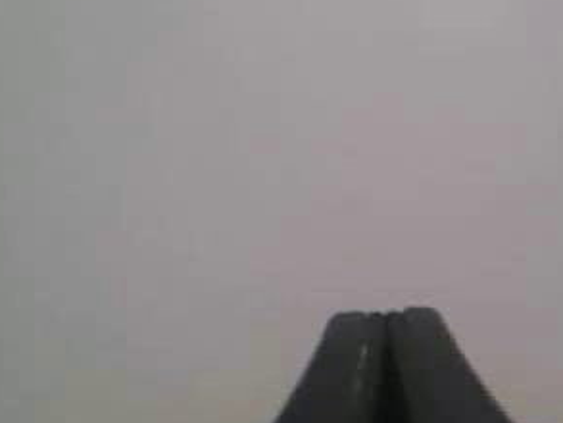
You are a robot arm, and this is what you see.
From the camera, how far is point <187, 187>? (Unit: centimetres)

67.3 cm

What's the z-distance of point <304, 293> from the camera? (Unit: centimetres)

69.2 cm

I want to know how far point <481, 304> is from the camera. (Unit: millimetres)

691 mm

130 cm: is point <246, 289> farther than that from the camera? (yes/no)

no

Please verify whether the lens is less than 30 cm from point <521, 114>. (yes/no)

no

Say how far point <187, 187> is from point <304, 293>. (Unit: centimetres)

11.3 cm

